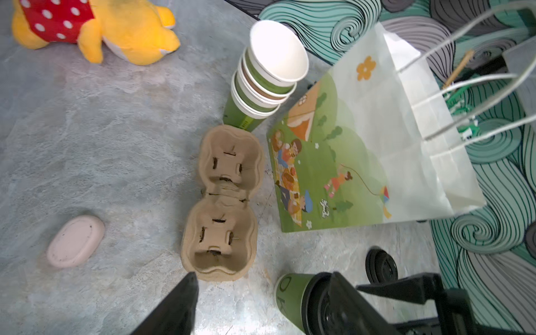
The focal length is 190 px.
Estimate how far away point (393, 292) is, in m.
0.204
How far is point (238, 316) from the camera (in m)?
0.308
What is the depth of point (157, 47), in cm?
30.8
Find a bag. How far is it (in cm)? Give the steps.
Location: (365, 166)
Edge pixels: (354, 44), (385, 222)
Size in pixels = √((385 − 354)² + (222 − 44)²) = 181 px
True size ≈ 20.8 cm
Depth = focal length × true size / size in pixels = 190 × 20.8 / 181 = 21.8 cm
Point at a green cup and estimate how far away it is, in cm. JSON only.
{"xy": [294, 286], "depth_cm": 29.5}
